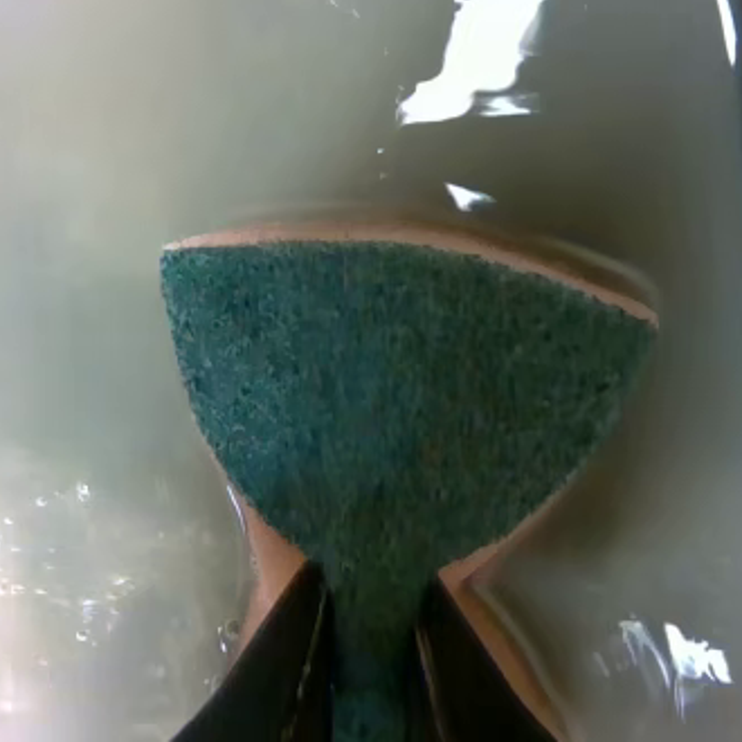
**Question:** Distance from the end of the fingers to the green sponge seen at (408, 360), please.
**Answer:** approximately 34 mm

